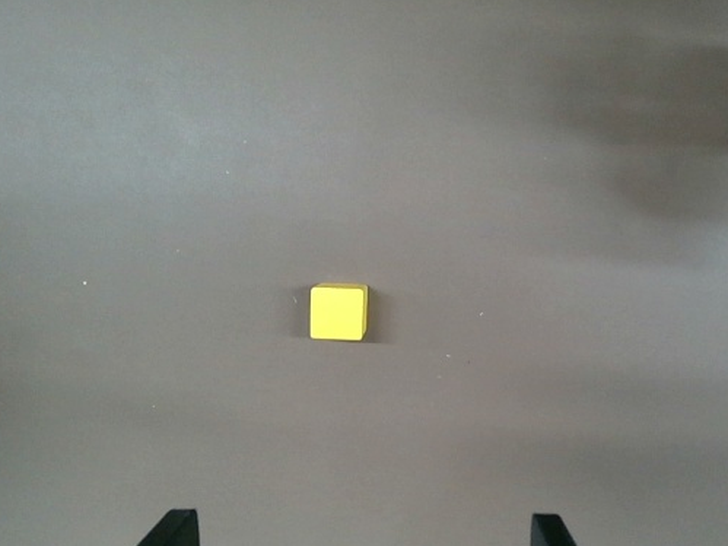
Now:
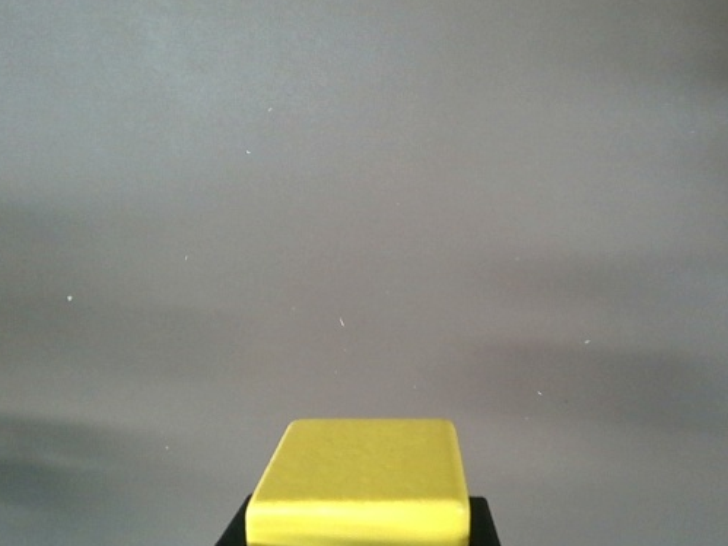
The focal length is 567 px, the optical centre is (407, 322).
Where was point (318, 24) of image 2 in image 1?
[280, 83]
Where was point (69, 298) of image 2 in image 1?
[84, 282]
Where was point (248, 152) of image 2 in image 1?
[228, 172]
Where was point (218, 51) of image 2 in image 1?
[208, 101]
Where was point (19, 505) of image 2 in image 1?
[26, 461]
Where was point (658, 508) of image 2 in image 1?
[549, 455]
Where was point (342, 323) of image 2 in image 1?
[295, 301]
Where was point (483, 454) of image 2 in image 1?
[407, 409]
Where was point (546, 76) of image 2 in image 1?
[441, 120]
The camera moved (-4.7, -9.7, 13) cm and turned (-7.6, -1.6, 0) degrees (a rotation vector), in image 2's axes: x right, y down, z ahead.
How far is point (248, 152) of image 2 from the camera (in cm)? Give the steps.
Match in image 1: (228, 172)
Lens distortion: small
Corrected for the turn = (228, 172) rotated by (7.6, 1.6, 0) degrees = (238, 90)
Shift in y = 90 - 152 = -62 px
Pixels from centre = 90 - 322 = -232 px
Depth = (focal length * move down - pixels from centre * move ahead) / shift = (567 * (-9.7) - (-232) * 13) / (-62) = (-5499.9 - (-3016)) / (-62) = -2483.9 / (-62) = 40.1 cm
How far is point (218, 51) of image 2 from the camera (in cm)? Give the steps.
Match in image 1: (208, 101)
Lens distortion: small
Corrected for the turn = (208, 101) rotated by (7.6, 1.6, 0) degrees = (214, 12)
Shift in y = 12 - 51 = -39 px
Pixels from centre = 12 - 322 = -310 px
Depth = (focal length * move down - pixels from centre * move ahead) / shift = (567 * (-9.7) - (-310) * 13) / (-39) = (-5499.9 - (-4030)) / (-39) = -1469.9 / (-39) = 37.7 cm
